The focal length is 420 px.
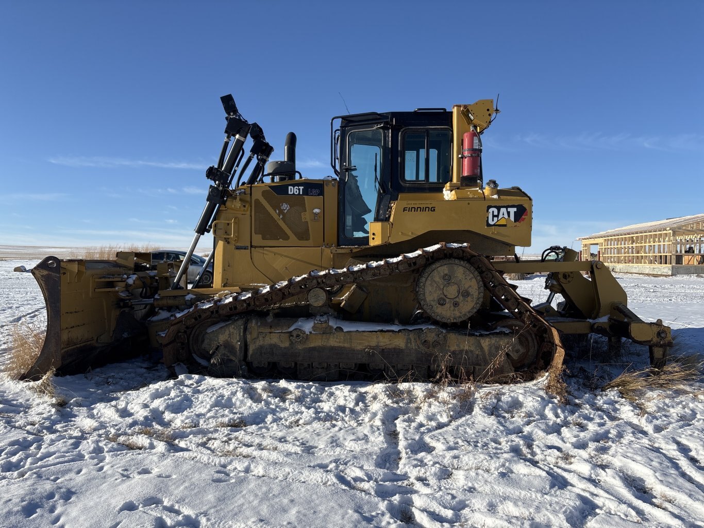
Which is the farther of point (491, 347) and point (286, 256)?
point (286, 256)

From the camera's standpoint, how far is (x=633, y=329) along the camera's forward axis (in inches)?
195

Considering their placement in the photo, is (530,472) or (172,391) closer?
(530,472)

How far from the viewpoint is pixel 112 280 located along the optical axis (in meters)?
5.77

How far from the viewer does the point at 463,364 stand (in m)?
4.69

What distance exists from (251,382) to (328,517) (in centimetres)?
240

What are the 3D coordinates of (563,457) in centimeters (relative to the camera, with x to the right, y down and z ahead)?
(155, 142, 311)

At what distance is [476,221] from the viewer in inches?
189

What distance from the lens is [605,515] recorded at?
239 cm

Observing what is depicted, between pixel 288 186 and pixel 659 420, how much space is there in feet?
15.8

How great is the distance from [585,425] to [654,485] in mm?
943

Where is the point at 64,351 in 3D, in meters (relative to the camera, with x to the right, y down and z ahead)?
(-3.36, 1.03, 4.95)

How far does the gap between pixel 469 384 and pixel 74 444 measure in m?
3.50

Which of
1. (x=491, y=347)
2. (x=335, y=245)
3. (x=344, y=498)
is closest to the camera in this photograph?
(x=344, y=498)

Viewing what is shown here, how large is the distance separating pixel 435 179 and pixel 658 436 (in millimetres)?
3574

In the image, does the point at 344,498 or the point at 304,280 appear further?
the point at 304,280

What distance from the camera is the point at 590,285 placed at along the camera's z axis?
19.2 ft

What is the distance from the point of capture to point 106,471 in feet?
9.18

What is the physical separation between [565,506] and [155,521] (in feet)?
7.55

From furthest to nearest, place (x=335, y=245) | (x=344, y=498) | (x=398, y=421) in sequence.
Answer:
(x=335, y=245) > (x=398, y=421) > (x=344, y=498)

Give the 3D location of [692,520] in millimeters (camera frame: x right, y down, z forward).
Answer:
(1904, 1436, 2365)

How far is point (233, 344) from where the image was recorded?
4918mm

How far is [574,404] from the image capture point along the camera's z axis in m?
4.09
